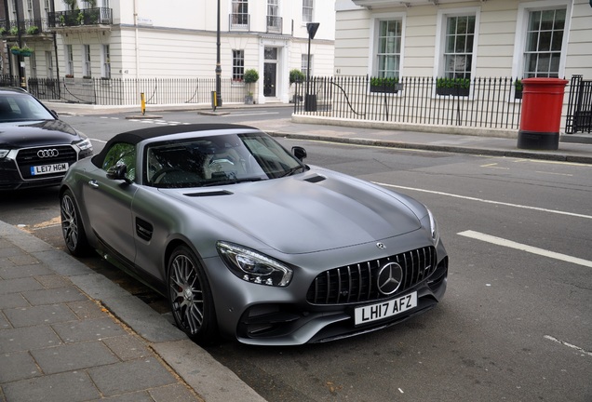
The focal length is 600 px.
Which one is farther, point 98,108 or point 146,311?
point 98,108

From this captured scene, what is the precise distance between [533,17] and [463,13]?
2.37 metres

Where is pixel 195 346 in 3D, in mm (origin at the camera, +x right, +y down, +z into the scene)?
(-648, 935, 3855)

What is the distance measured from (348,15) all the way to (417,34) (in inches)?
127

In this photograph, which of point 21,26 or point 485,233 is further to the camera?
point 21,26

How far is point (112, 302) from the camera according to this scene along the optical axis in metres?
4.56

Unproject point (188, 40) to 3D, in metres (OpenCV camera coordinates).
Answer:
(-6.70, -10.01, 37.44)

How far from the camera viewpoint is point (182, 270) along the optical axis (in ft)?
13.3

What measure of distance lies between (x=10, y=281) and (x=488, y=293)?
13.1ft

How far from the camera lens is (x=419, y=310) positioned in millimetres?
4090

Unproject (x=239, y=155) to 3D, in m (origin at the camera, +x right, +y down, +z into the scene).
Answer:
(-0.48, -0.38, 5.11)

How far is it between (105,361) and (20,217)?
5185mm

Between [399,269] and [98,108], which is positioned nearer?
[399,269]

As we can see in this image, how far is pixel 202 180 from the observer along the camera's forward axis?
4.83m

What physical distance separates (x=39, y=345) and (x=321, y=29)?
134 feet

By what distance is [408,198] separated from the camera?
4891 millimetres

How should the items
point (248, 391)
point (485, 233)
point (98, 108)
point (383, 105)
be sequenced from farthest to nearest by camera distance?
point (98, 108)
point (383, 105)
point (485, 233)
point (248, 391)

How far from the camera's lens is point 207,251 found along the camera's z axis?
12.5 ft

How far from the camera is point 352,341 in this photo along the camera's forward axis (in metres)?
4.08

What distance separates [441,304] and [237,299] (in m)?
1.87

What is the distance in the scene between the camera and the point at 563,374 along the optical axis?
11.9 ft

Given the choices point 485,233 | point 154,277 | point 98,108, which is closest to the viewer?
point 154,277

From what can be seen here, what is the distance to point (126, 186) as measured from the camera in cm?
495
